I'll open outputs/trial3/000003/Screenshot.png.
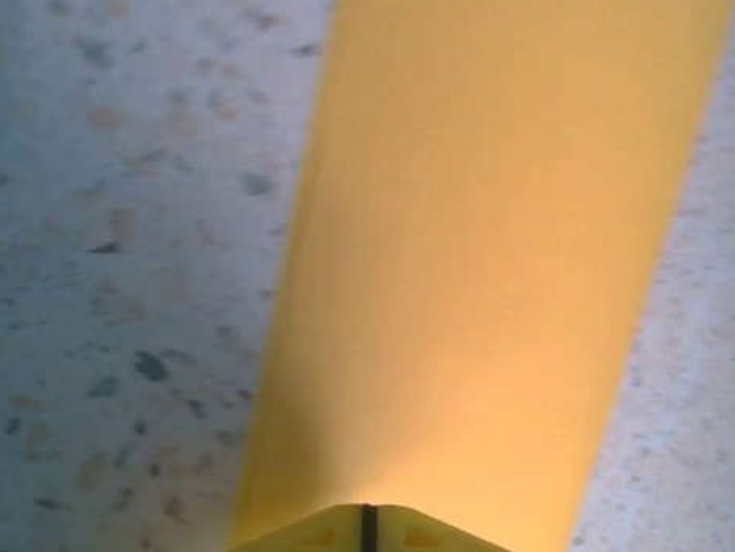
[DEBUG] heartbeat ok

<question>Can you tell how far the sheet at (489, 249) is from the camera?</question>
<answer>0.110 m</answer>
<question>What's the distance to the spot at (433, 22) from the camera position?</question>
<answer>0.090 m</answer>
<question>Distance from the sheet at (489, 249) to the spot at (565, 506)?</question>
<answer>0.082 m</answer>
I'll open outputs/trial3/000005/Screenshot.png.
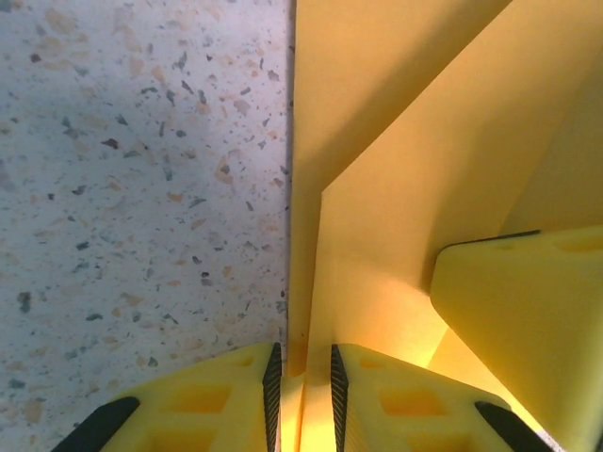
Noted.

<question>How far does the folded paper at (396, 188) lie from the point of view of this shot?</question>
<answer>0.089 m</answer>
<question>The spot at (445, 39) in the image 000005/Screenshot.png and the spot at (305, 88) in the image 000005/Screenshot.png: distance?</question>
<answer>0.037 m</answer>
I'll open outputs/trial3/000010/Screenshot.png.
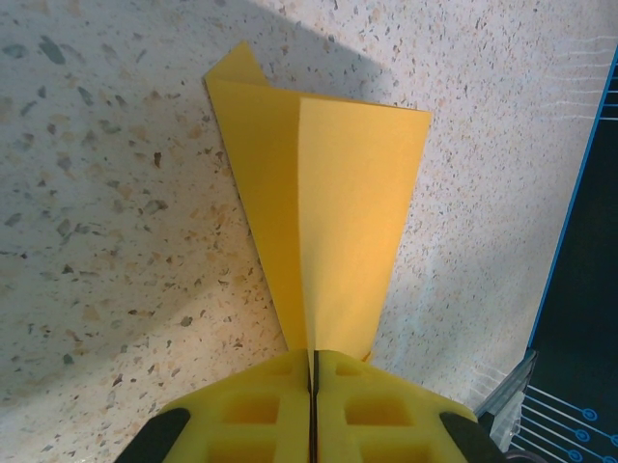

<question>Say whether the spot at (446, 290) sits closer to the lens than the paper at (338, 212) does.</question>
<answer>No</answer>
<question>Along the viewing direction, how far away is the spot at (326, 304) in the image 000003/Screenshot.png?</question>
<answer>0.090 m</answer>
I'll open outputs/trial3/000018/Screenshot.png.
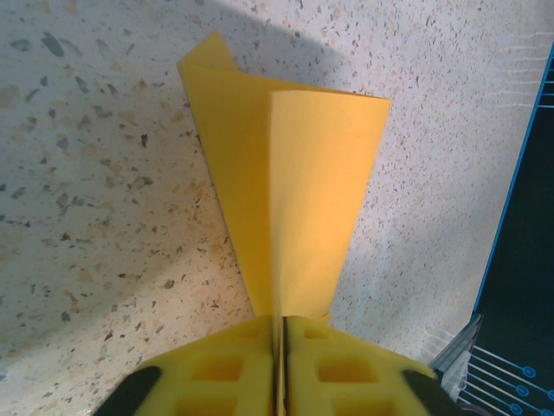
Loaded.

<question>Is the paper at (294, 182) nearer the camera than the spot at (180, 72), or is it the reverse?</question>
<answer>The spot at (180, 72)</answer>
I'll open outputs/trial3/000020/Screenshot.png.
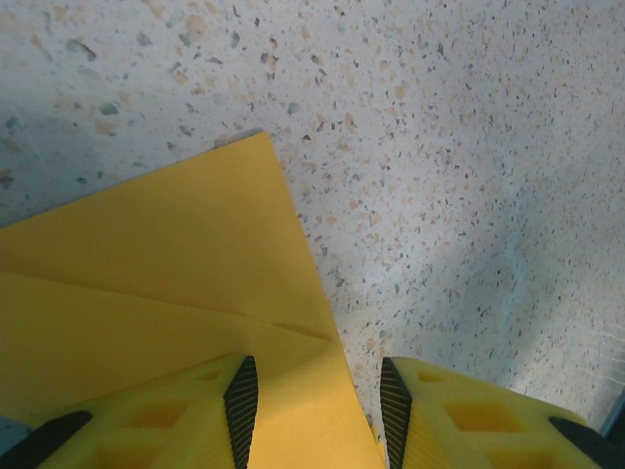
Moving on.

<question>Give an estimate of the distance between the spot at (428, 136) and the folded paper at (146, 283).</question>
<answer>0.101 m</answer>
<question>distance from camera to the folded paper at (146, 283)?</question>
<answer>0.077 m</answer>
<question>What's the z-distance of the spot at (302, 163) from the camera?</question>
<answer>0.100 m</answer>
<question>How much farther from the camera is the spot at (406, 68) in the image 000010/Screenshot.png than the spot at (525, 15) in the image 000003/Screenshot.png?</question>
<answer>0.057 m</answer>
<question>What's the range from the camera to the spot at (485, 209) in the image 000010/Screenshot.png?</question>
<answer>0.269 m</answer>
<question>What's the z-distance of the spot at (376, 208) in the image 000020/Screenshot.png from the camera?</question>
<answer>0.119 m</answer>
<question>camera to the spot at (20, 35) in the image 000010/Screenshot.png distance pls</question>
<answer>0.069 m</answer>
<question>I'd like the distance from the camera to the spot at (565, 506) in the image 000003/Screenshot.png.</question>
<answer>0.154 m</answer>
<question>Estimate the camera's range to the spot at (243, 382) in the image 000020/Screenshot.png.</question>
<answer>0.082 m</answer>
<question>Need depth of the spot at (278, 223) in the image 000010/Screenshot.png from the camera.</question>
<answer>0.122 m</answer>
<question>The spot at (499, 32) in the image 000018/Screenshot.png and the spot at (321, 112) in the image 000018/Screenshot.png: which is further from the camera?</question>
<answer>The spot at (499, 32) in the image 000018/Screenshot.png</answer>
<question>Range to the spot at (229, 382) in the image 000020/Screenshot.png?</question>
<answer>0.074 m</answer>
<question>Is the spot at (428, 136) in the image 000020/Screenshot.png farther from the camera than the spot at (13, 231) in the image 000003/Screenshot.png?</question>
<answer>Yes</answer>
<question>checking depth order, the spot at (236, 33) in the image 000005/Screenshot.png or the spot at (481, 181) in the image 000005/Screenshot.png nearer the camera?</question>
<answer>The spot at (236, 33) in the image 000005/Screenshot.png</answer>
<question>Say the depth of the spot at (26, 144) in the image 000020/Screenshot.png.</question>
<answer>0.064 m</answer>
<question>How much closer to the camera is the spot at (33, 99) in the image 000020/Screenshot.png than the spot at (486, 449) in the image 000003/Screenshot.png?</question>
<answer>0.061 m</answer>
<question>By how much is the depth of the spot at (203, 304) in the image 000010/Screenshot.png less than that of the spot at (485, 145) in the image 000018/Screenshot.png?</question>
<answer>0.233 m</answer>
